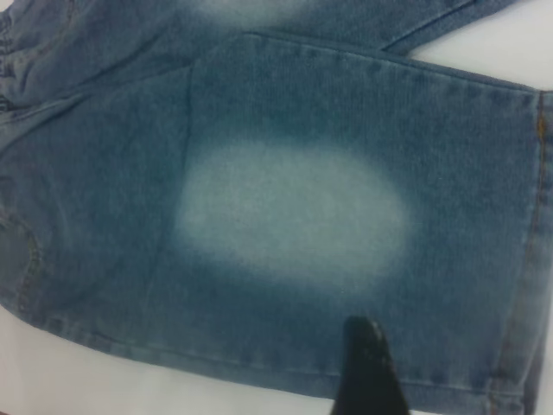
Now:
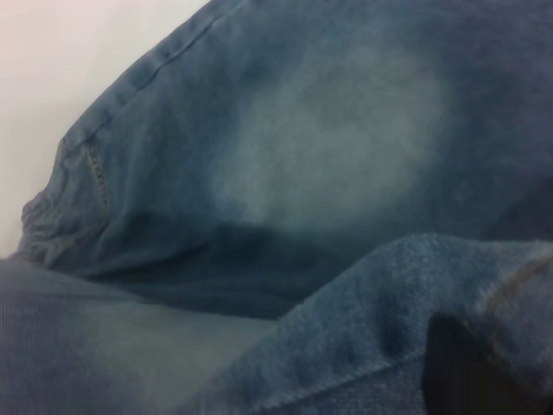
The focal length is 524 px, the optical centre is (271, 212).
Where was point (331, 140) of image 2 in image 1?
out of view
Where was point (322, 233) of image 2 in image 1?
[244, 37]
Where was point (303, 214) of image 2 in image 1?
[230, 26]
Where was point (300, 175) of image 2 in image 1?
[230, 0]
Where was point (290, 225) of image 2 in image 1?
[218, 34]
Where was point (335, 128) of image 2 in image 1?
out of view
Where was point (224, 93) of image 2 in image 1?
out of view
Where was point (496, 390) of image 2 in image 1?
on the gripper
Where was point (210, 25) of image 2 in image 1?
out of view
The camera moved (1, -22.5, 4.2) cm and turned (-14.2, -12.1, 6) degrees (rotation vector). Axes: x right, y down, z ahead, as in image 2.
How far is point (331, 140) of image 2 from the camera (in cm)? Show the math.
Match in image 1: out of view, so can't triangulate
Depth by eye ≈ 28.6 cm
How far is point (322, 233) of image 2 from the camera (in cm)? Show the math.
Match in image 1: (244, 37)
Lens distortion: small
Corrected for the turn = (244, 37) rotated by (14.2, 12.1, -6) degrees = (331, -128)
Parallax in y = -128 - 233 = -361 px
Pixels from centre = -128 - 212 = -340 px
Depth = (focal length * move down - pixels from centre * move ahead) / parallax = (524 * (-22.5) - (-340) * 4.2) / (-361) = (-11790 - (-1428)) / (-361) = -10362 / (-361) = 28.7 cm
